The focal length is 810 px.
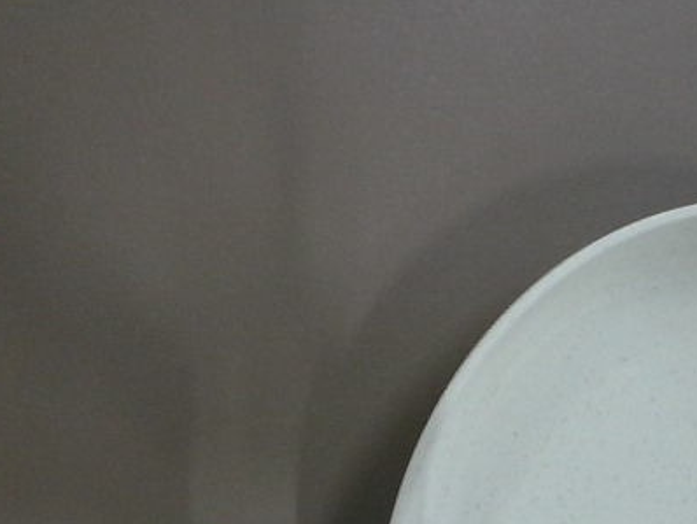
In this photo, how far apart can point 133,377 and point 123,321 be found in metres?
0.014

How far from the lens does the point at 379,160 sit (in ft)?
0.692

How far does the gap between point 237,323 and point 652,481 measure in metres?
0.118

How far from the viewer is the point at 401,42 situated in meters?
0.214

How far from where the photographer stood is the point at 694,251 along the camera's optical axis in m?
0.209

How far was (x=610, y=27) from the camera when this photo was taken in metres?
0.225

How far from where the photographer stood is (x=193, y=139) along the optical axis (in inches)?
7.99

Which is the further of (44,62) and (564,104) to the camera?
(564,104)

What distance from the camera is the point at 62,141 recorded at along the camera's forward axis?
198 mm

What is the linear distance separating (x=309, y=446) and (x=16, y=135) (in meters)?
0.102

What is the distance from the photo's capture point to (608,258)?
0.198 meters

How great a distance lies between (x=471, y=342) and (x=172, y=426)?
78 mm

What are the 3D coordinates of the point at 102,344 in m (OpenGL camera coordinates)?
(-0.058, -0.019, -0.197)

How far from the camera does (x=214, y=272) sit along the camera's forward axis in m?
0.202

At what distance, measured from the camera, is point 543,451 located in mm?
209

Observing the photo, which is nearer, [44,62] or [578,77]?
[44,62]

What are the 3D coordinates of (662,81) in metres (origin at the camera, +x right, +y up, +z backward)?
(0.090, 0.052, -0.227)

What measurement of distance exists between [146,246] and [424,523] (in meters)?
0.094

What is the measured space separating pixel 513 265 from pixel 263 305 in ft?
0.220

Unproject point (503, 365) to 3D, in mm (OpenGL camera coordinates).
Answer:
(38, -26, -200)

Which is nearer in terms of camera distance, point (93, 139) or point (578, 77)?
point (93, 139)
